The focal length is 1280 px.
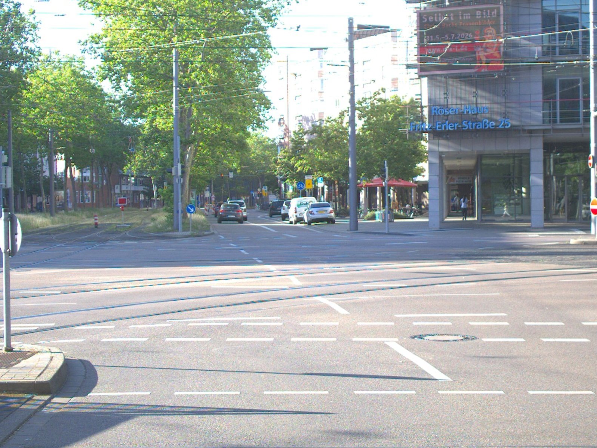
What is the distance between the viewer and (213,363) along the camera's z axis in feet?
40.7

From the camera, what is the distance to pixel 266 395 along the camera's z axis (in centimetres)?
1025

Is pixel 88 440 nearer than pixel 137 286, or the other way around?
pixel 88 440

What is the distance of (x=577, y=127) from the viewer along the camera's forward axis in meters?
62.3

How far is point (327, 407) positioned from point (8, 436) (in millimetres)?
2377

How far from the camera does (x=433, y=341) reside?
1427cm

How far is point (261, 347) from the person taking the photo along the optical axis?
1364cm

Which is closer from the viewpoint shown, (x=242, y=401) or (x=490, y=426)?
(x=490, y=426)

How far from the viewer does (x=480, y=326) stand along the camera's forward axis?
15.9m

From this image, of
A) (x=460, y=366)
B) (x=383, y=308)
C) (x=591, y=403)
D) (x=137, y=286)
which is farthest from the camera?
(x=137, y=286)

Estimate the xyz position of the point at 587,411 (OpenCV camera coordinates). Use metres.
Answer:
(2.15, 1.38, 9.54)

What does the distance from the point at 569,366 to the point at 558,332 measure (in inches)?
119

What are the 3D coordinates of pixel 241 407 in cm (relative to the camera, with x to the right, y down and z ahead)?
(-42, 137, 959)

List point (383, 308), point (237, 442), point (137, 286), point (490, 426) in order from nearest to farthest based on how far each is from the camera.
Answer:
point (237, 442) < point (490, 426) < point (383, 308) < point (137, 286)

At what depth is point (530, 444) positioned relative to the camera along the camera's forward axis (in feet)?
26.9

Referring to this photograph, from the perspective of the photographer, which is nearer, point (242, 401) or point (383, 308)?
point (242, 401)

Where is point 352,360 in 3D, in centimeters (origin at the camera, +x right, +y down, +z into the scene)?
(52, 133, 1252)

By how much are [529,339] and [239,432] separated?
6579mm

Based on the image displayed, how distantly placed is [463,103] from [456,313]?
1829 inches

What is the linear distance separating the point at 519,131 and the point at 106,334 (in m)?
49.7

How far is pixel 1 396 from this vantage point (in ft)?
33.2

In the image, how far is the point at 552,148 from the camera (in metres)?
62.5

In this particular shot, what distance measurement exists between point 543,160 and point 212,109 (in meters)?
21.1
